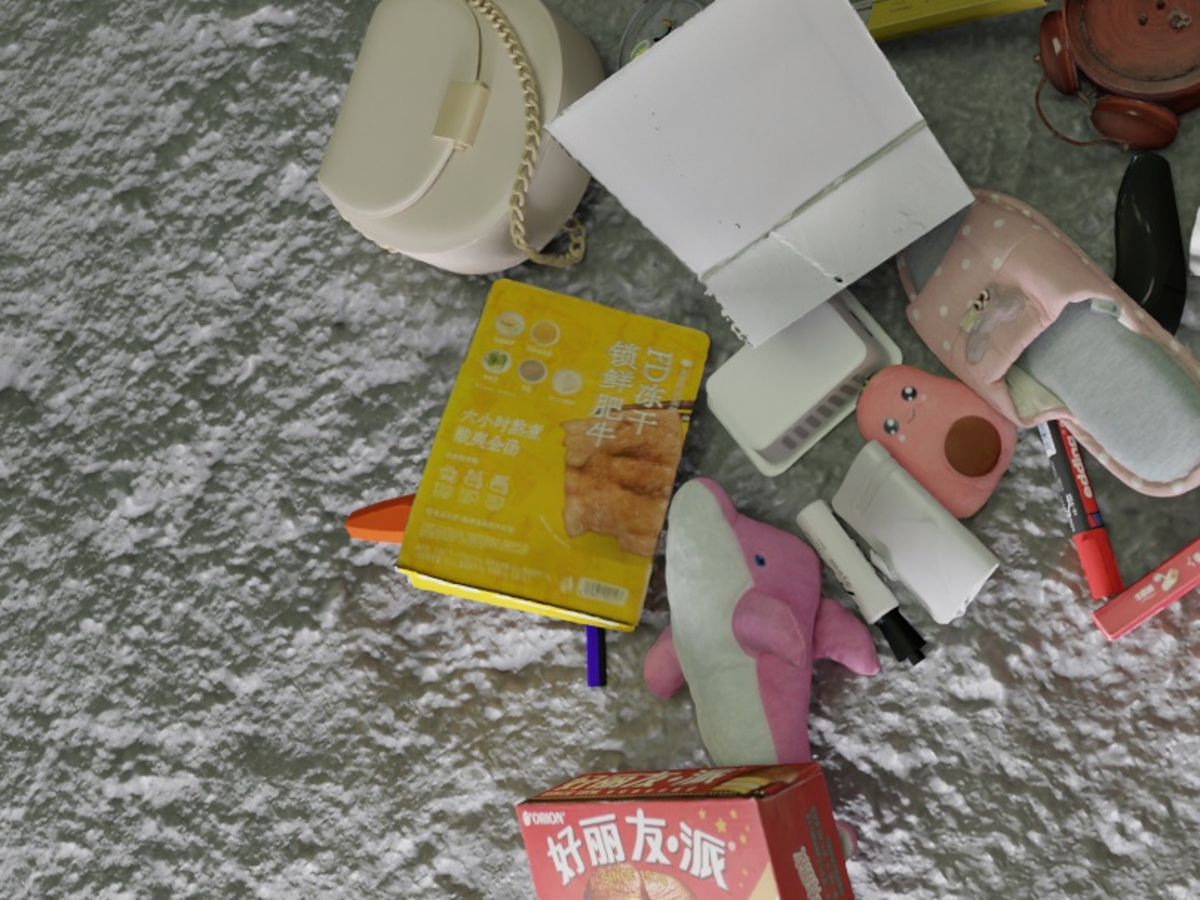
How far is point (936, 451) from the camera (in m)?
0.87
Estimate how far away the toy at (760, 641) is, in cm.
88.3
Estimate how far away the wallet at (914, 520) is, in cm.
87.4
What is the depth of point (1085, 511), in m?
0.87
